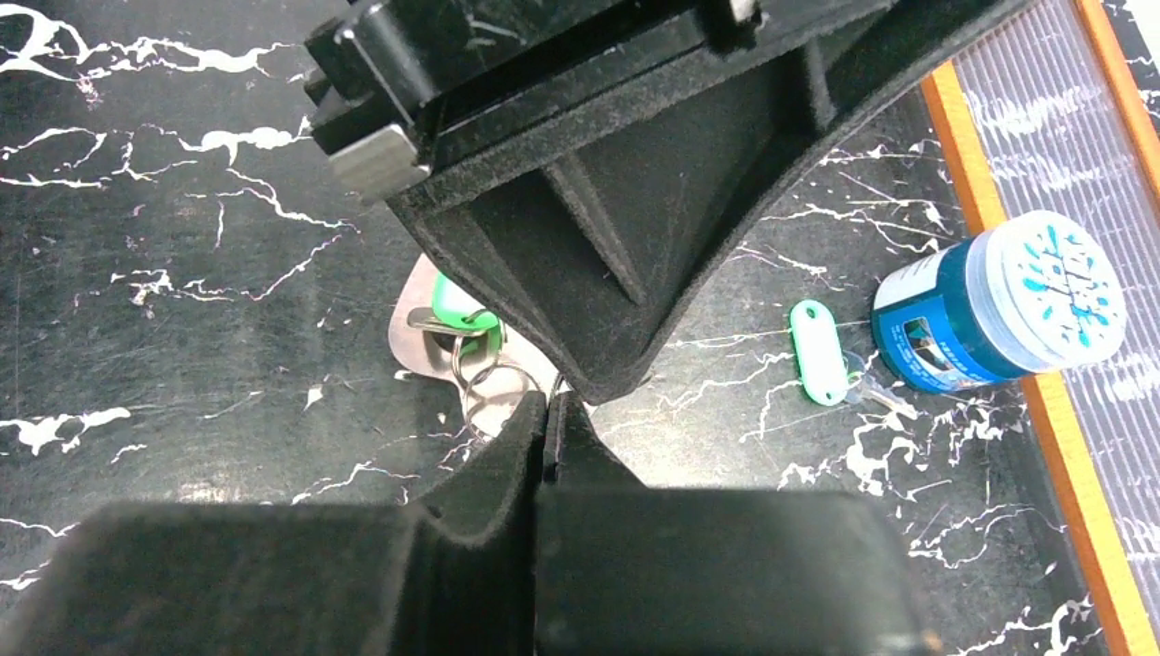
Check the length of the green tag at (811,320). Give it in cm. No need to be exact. 5
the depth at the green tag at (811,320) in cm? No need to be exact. 27
